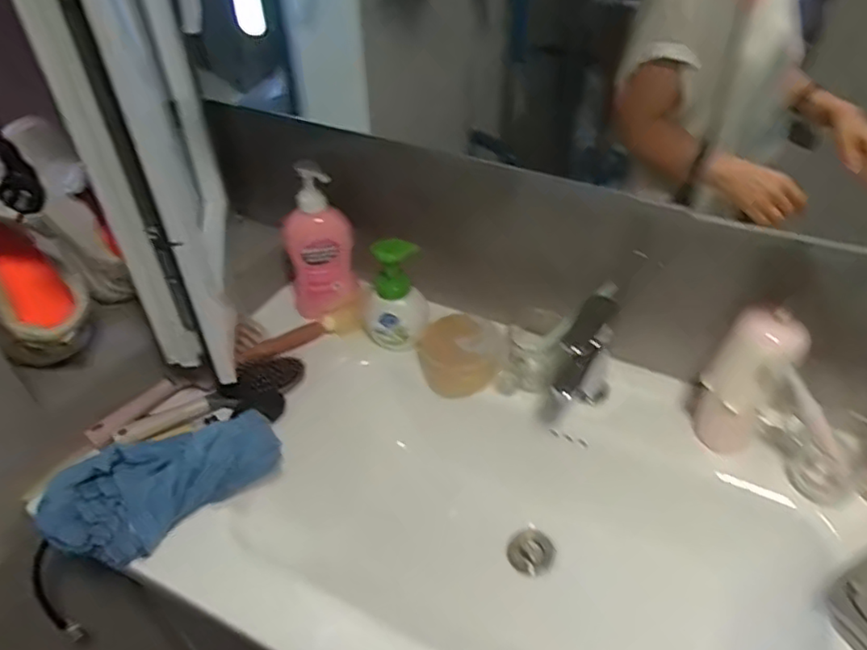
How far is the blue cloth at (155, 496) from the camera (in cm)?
68.6
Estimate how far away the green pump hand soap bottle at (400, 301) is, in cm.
84.2
